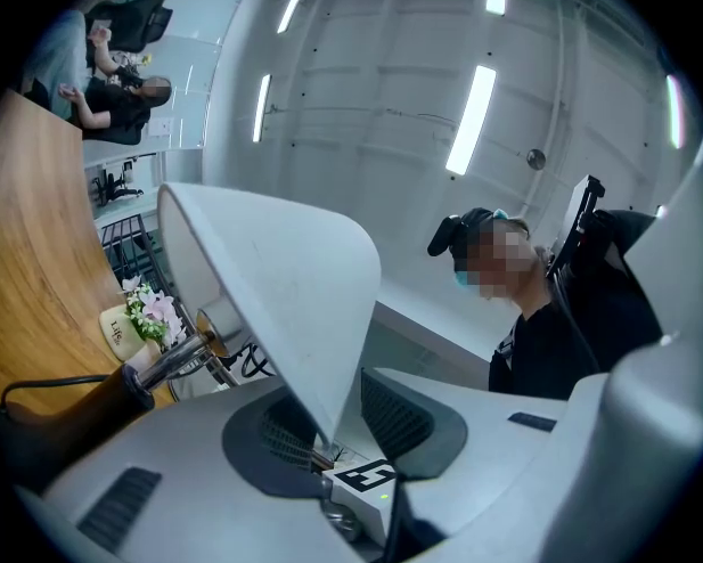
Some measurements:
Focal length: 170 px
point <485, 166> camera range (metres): 1.53
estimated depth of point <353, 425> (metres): 3.84
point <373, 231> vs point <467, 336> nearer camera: point <467, 336>
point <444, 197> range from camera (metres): 1.96
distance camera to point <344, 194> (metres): 2.63
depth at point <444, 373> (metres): 2.65
